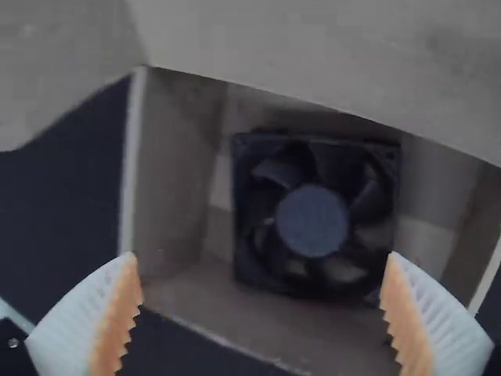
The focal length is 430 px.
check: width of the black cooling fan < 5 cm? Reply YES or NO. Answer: NO
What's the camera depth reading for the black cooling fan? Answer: The photo places the black cooling fan at a depth of 23.9 cm.
